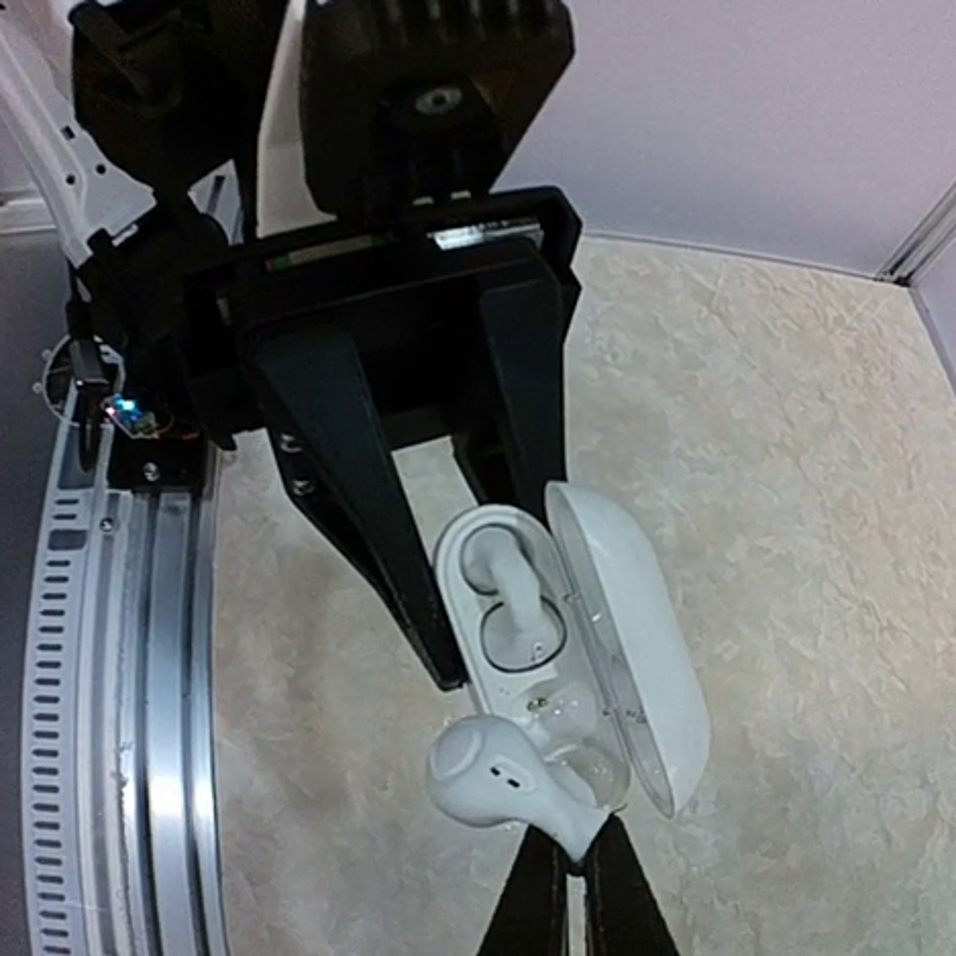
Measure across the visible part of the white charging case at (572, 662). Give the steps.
True size ≈ 4.0 cm
Opposite edges: (473, 696), (678, 627)
Size in pixels = √((678 - 473)² + (696 - 627)²) = 216 px
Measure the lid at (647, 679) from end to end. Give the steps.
True size ≈ 5.9 cm
Opposite edges: (582, 488), (687, 797)
Size in pixels = √((687 - 582)² + (797 - 488)²) = 326 px
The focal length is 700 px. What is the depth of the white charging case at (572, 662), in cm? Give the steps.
Distance = focal length × true size / size in pixels = 700 × 4.0 / 216 = 13.0 cm
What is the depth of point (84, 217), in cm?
29.3
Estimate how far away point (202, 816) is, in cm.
33.2
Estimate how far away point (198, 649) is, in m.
0.37
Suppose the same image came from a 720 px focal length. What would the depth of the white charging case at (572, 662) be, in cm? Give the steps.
Distance = focal length × true size / size in pixels = 720 × 4.0 / 216 = 13.3 cm
